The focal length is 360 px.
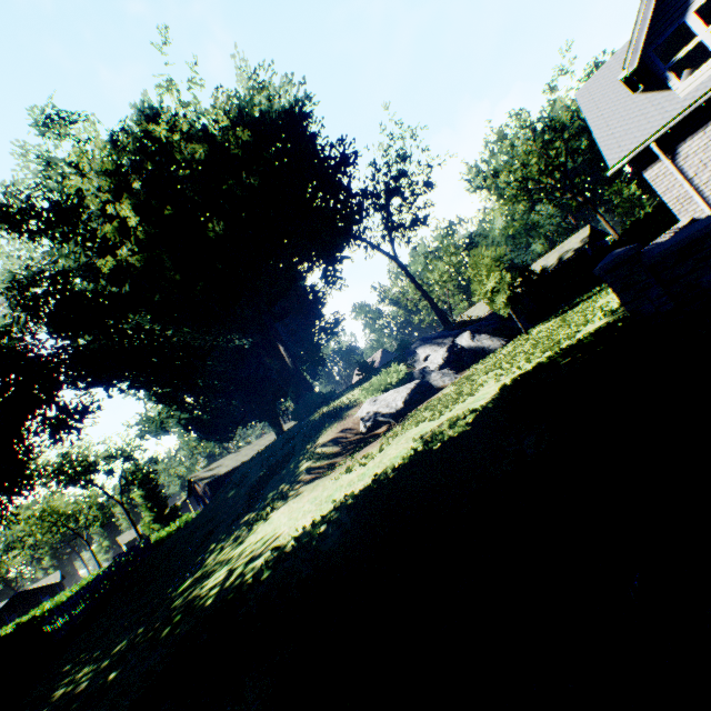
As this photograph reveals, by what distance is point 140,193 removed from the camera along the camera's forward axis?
22.8 metres

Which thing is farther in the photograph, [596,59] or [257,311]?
[596,59]

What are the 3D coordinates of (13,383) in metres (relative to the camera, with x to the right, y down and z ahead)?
(-24.53, 2.03, 25.53)

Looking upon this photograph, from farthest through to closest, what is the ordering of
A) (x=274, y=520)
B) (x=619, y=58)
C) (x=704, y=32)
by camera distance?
(x=619, y=58) → (x=704, y=32) → (x=274, y=520)

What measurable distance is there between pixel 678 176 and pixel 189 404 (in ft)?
149

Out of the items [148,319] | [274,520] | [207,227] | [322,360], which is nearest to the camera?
[274,520]

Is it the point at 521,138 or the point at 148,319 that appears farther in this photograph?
the point at 521,138

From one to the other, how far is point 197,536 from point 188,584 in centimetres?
983

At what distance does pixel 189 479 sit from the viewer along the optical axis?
50562 millimetres

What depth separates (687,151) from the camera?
1037cm

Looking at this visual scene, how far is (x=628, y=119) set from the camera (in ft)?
38.7

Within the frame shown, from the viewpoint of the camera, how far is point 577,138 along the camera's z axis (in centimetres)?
4484

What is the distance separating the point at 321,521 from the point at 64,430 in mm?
31923

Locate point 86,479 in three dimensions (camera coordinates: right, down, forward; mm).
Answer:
(-35499, 16322, 46844)

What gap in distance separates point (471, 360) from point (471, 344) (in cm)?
139

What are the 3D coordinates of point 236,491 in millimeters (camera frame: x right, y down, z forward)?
(-6714, 7650, 19984)

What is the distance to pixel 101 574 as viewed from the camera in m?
20.9

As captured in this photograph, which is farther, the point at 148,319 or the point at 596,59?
the point at 596,59

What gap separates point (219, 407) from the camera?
141 ft

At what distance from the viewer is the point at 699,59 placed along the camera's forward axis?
15.0m

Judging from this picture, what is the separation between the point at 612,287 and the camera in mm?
4273

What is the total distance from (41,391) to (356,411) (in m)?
26.0

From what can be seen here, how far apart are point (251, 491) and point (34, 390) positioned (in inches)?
923
